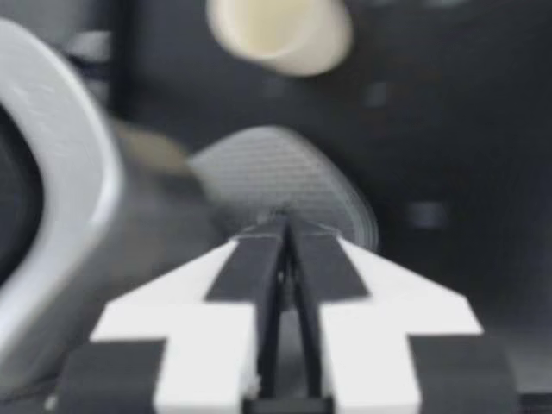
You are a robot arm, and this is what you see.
Q1. Does the gap between the lens and the surface at column 325, row 132 exceed 1000 mm?
A1. No

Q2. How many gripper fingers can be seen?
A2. Two

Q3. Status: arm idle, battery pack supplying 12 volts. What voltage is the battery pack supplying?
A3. 12 volts

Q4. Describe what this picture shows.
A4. A blurry close-up shows a black-and-white gripper reaching toward a grey rounded object on a dark surface, with a cream-coloured item and a large pale curved object nearby.

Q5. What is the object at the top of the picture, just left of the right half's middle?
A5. It is a cream-coloured, rounded object that looks like a small cup.

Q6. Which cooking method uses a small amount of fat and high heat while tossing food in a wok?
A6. Stir-frying

Q7. What depth would a depth sensor at the camera report for the surface at column 203, row 47?
A7. 485 mm from the camera.

